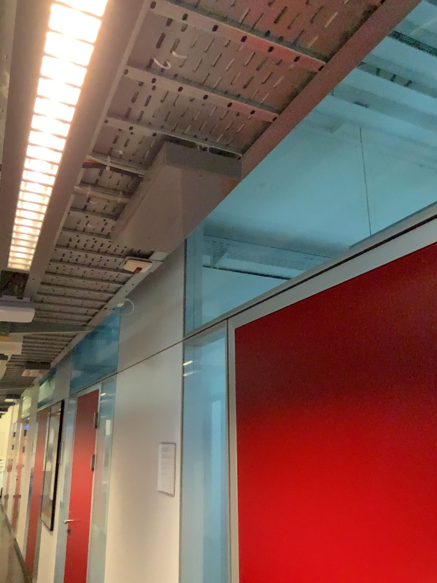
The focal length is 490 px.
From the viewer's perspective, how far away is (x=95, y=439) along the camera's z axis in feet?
13.5

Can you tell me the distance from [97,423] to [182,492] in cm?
221

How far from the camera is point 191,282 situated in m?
2.34

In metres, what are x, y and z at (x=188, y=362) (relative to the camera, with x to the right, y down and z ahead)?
(-0.13, 0.35, 2.23)

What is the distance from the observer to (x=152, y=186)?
1.10m

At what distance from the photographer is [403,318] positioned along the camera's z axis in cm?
105

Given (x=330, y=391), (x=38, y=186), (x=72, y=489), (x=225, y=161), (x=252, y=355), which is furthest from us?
(x=72, y=489)

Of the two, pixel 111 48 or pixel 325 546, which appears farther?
pixel 325 546

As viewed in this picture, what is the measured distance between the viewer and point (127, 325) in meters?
3.24

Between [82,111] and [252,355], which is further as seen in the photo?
[252,355]

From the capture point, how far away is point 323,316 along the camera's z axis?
4.32 feet

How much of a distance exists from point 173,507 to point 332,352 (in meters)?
1.27

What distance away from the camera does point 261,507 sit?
1.46 metres

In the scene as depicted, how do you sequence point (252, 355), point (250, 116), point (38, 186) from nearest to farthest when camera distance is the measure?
point (250, 116), point (38, 186), point (252, 355)

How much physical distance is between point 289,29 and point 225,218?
6.08ft

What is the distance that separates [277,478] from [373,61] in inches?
72.1

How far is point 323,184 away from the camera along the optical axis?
289cm

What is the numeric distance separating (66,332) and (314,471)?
195 cm

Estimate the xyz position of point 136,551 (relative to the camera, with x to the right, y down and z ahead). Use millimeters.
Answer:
(-411, 1347, 2465)

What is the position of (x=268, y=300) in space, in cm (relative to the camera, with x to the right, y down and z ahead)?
(17, 5, 158)

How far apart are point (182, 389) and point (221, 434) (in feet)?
0.87

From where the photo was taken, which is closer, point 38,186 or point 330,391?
point 38,186

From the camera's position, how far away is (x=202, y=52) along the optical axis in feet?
2.67
